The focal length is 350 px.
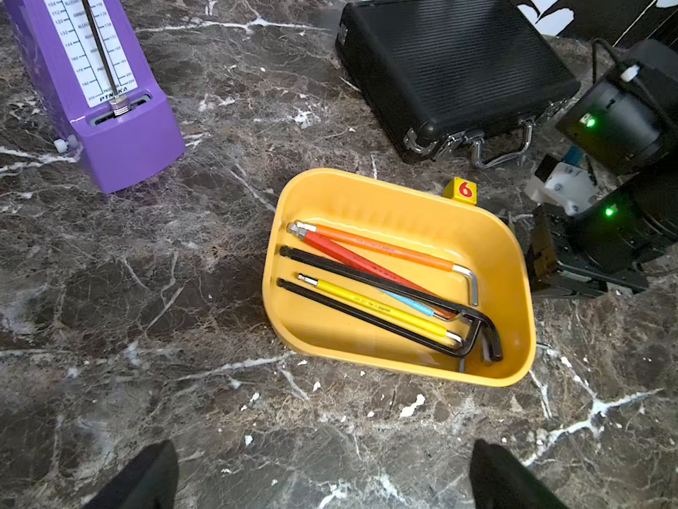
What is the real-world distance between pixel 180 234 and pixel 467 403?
314 millimetres

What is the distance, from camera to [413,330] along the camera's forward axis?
0.344 metres

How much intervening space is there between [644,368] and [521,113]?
1.050 feet

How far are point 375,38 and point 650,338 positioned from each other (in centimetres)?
47.3

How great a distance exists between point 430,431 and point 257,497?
15.6 centimetres

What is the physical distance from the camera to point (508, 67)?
0.468m

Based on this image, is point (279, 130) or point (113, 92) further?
point (279, 130)

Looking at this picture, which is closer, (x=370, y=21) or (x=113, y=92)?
(x=113, y=92)

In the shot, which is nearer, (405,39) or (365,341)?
(365,341)

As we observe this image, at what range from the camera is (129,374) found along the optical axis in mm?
270

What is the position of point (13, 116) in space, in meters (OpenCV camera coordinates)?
(-0.322, -0.127, 0.334)

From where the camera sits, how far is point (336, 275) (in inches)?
13.72

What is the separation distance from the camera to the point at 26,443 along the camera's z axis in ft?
0.777

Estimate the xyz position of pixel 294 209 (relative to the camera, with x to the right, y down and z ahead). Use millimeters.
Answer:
(-44, -41, 339)

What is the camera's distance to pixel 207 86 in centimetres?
40.9

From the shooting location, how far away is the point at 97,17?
245 millimetres

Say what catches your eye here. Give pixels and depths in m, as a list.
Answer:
- small yellow cube (462, 191): 0.405 m

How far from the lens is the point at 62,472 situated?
23.6 cm
